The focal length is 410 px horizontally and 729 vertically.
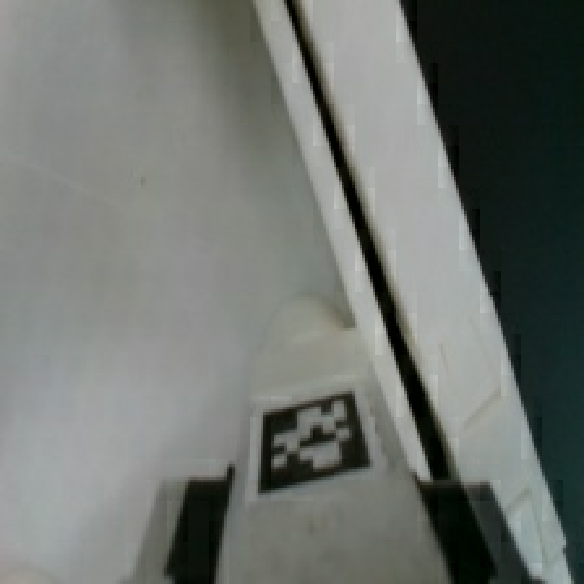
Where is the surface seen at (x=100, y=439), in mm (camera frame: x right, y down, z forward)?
(-66, 29, 140)

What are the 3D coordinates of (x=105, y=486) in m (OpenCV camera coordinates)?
(-0.066, 0.039, 0.143)

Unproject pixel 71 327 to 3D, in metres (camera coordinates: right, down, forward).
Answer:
(-0.073, 0.007, 0.135)

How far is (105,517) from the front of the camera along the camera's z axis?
0.473 ft

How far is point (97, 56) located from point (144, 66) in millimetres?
14

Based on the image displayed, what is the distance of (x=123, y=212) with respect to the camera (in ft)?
0.43

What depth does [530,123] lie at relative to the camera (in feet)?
0.43

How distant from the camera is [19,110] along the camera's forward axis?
4.92 inches

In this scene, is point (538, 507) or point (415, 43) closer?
point (538, 507)

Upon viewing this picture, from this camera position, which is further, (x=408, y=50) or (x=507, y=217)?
(x=507, y=217)

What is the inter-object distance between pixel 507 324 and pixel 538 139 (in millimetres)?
35

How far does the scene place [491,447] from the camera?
107 mm

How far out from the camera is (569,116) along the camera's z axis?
131 mm

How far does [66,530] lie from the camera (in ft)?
0.47

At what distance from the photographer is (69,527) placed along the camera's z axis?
0.14 meters

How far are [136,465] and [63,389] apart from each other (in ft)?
0.09

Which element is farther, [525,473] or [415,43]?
[415,43]

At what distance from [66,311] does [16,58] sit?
0.148ft

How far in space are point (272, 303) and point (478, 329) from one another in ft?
0.20

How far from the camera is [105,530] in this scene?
0.14m

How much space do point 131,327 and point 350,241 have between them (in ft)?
0.25
